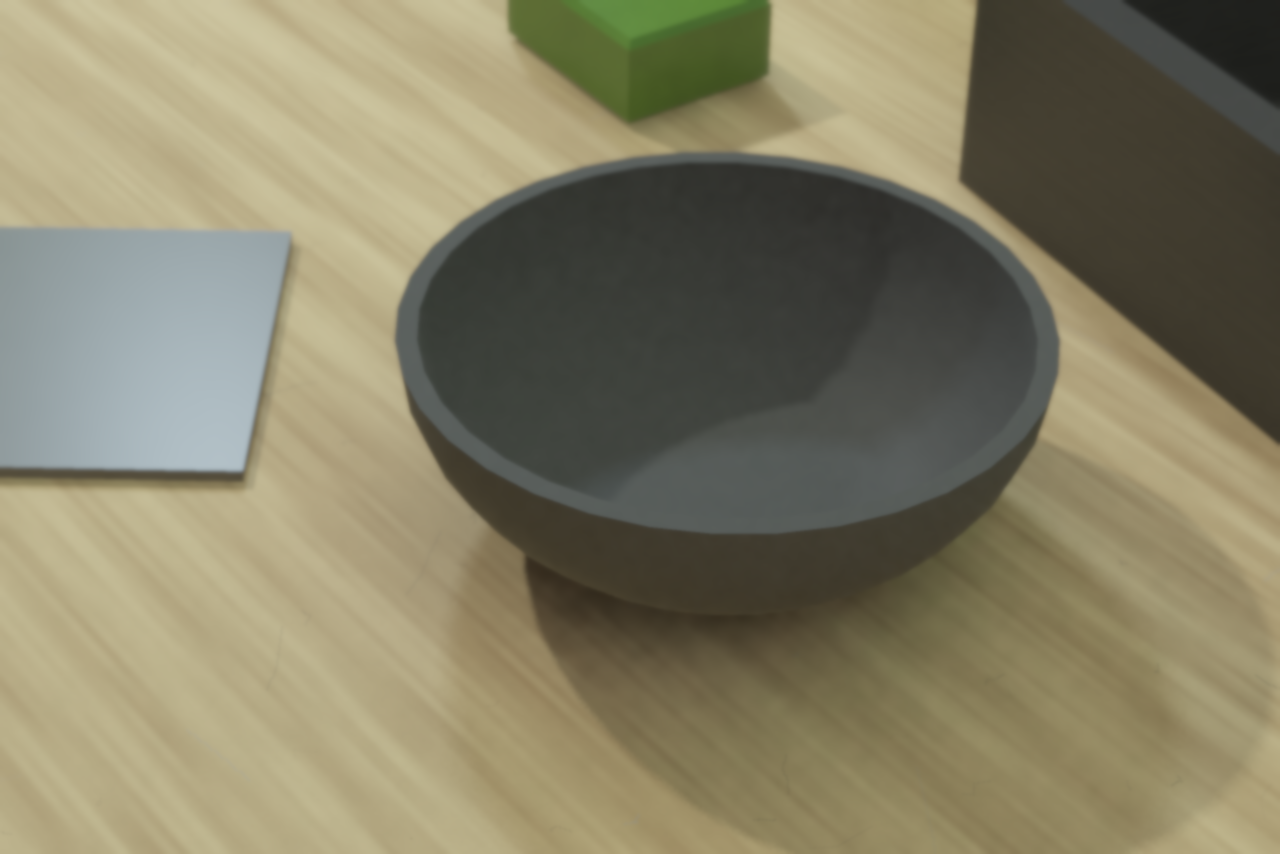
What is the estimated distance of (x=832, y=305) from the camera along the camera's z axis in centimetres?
39.3

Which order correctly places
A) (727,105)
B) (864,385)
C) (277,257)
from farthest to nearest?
(727,105), (277,257), (864,385)

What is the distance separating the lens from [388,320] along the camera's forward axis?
0.411 m

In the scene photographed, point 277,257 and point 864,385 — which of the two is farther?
point 277,257

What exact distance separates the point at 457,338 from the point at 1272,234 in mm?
115

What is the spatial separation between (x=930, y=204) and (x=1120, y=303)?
0.048 meters

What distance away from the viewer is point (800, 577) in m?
0.330

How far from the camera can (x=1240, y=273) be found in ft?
1.265

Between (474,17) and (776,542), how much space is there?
0.633 ft

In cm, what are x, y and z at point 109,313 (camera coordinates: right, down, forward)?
(-8.1, -1.7, 40.8)

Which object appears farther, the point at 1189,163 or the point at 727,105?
the point at 727,105

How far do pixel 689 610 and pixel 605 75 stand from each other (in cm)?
14.3

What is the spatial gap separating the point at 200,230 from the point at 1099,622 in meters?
0.159

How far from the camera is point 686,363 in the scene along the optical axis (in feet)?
1.291

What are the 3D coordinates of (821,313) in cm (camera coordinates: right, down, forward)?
(2.7, -1.7, 39.3)

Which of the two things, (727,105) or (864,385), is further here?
(727,105)

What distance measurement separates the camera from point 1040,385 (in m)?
0.348

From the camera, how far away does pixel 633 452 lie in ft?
1.244

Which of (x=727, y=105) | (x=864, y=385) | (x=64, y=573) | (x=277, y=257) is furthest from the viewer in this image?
(x=727, y=105)

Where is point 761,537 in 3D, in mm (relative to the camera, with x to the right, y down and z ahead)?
(15, 13, 323)

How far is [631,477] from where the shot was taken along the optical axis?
1.229ft

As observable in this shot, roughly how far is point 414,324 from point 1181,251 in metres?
0.118

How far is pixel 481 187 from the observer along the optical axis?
0.442 m
